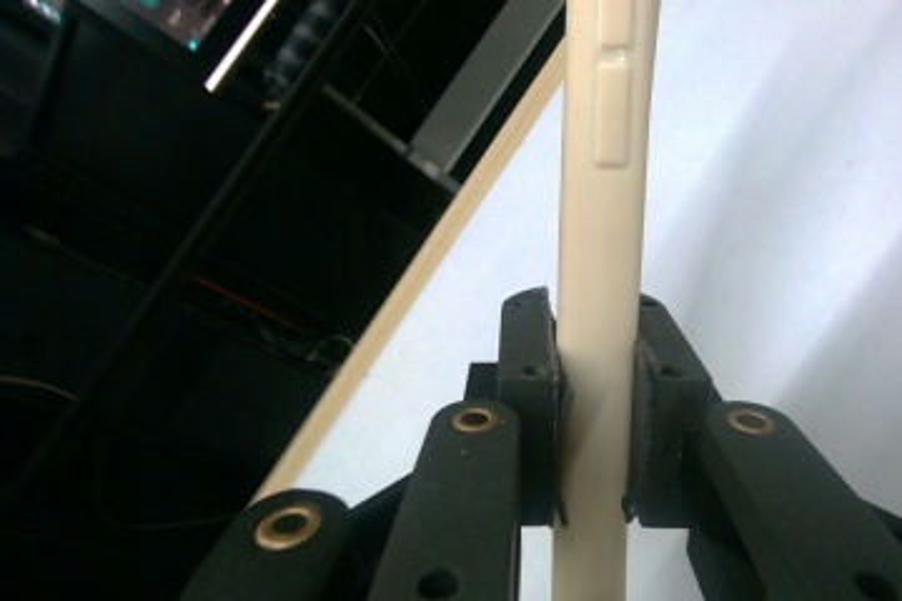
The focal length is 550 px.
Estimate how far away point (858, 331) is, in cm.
17.0
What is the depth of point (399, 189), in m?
1.578
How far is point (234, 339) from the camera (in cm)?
118.9
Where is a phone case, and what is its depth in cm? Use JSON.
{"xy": [605, 226], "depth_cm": 8.4}
